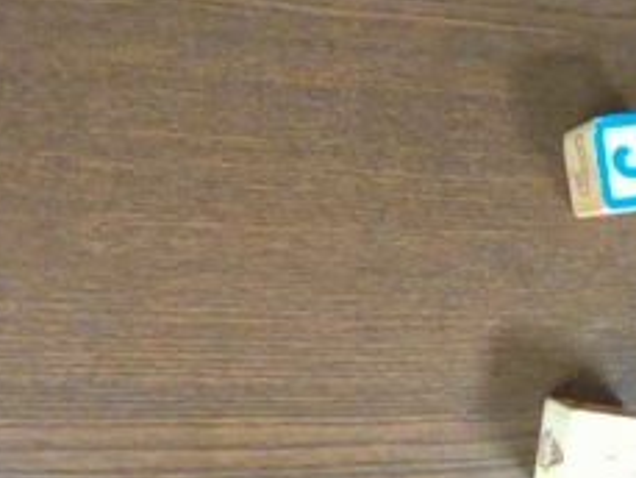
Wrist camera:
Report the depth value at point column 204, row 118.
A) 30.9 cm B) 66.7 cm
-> A)
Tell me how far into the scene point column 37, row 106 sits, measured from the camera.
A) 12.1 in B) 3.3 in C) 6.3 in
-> A)
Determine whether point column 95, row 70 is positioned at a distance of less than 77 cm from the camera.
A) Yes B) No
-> A)
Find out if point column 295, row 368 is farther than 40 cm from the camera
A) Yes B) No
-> B)
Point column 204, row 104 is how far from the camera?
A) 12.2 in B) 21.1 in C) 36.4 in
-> A)
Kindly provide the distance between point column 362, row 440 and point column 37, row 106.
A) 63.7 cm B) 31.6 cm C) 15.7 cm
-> C)
